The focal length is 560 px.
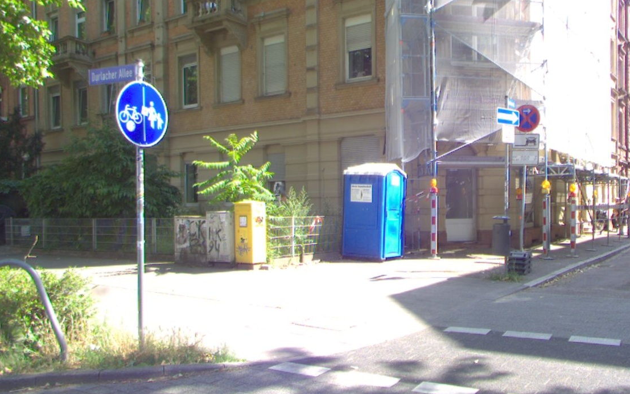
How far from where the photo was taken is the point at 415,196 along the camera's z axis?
16.5 metres

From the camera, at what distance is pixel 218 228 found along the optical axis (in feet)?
39.4

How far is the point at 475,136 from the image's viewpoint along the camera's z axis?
16.7 meters

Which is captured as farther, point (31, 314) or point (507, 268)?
point (507, 268)

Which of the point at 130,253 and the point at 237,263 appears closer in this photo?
the point at 237,263

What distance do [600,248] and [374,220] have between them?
9503 millimetres

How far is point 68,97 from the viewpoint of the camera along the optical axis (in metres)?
28.2

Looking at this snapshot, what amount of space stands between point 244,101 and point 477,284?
43.3 ft

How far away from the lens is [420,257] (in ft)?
47.0

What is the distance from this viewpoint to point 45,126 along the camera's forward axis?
29448 mm

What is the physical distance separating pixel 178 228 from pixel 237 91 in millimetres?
9476

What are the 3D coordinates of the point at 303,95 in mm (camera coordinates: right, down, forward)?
(-329, -3311, 19215)

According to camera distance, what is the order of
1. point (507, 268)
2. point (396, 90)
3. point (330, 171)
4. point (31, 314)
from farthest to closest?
point (330, 171) > point (396, 90) > point (507, 268) > point (31, 314)

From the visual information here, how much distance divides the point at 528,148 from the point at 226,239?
664 cm

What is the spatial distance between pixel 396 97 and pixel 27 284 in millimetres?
10521

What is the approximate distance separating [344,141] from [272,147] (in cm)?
327

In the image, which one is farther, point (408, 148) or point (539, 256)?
point (408, 148)

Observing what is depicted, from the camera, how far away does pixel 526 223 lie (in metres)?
16.0

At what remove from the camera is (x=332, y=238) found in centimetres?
1603

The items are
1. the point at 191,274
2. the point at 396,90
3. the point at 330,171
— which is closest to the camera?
the point at 191,274

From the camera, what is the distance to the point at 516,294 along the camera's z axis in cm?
901

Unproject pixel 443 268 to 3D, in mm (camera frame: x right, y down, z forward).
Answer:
(2862, 1527, 12162)

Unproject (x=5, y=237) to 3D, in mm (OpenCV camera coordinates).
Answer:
(-11197, 1428, 21965)
